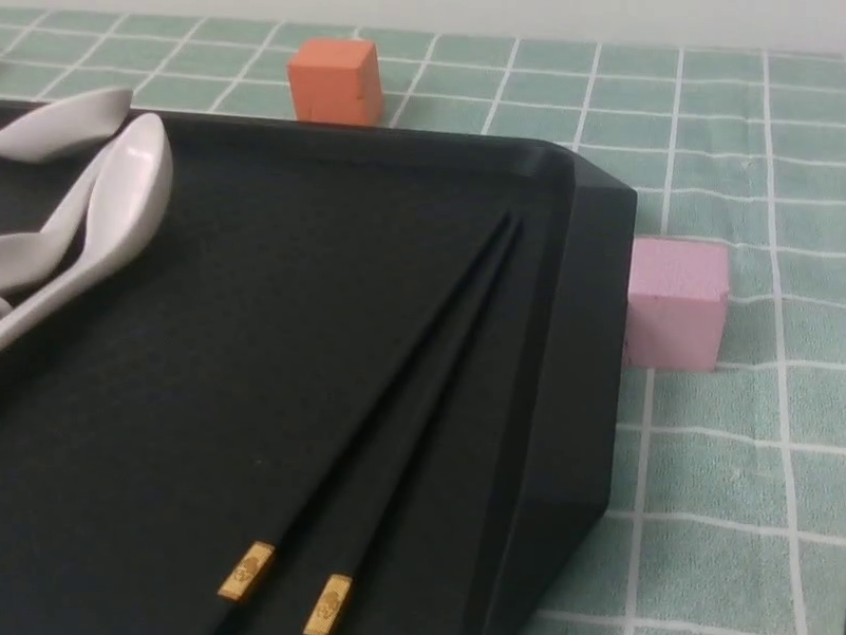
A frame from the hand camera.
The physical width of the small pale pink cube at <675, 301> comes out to 3.2 centimetres.
